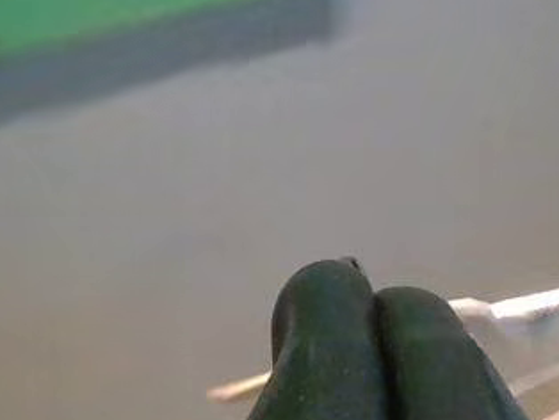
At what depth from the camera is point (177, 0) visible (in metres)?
0.426

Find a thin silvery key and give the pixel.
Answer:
(545, 301)

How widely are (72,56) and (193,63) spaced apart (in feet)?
0.244

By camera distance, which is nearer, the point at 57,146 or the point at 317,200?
the point at 57,146

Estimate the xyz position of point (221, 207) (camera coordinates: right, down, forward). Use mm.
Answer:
(-43, -2, 541)

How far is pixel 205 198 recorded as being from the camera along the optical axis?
1.743 ft

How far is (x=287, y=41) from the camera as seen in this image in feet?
1.581

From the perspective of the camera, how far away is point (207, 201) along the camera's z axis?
1.750 feet

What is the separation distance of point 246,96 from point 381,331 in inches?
16.65

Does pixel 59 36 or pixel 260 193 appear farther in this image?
pixel 260 193

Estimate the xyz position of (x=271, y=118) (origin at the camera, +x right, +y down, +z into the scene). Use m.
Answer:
(-0.006, -0.064, 0.514)

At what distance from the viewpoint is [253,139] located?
518 millimetres

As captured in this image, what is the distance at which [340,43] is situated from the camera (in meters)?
0.501

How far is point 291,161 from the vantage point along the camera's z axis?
1.785ft

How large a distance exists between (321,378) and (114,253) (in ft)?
1.550

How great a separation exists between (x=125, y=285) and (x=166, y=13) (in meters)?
0.215

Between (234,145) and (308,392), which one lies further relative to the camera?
(234,145)

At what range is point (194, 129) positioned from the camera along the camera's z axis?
0.492 meters
